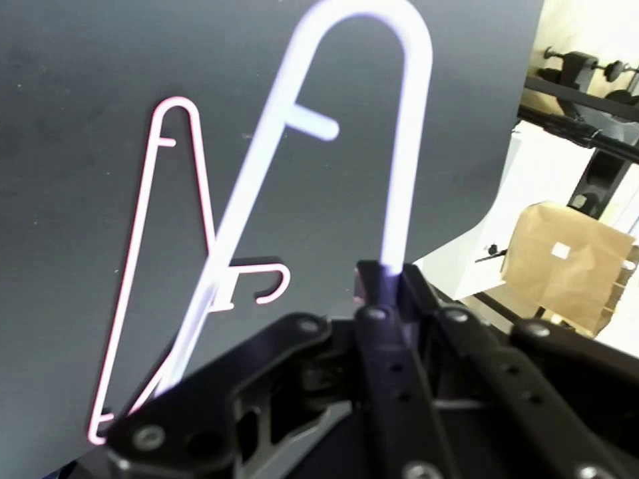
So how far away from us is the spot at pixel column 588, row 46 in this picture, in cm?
Around 226.2 cm.
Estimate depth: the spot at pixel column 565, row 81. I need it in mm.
Around 2019 mm.
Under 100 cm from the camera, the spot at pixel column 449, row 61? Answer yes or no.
Yes.
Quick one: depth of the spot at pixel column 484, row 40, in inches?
Around 23.4 in.
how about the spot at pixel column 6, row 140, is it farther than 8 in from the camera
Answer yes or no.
Yes.
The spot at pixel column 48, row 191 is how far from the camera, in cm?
Around 36.7 cm.
